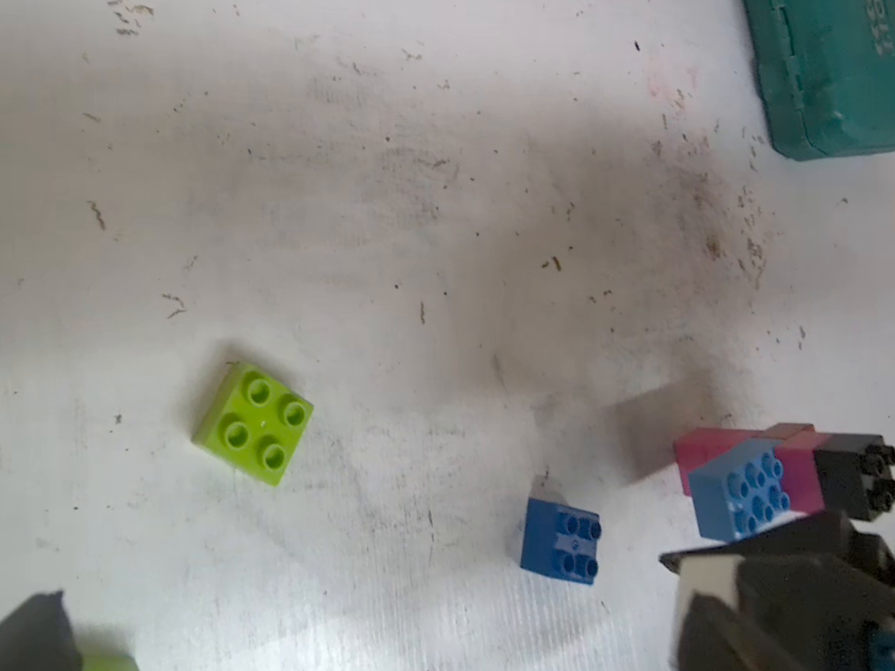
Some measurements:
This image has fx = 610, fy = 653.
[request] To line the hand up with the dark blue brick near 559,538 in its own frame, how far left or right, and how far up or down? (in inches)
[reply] 3.4 right, then 5.7 down
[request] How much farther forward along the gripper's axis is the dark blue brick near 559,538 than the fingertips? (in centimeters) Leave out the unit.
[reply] 14.4
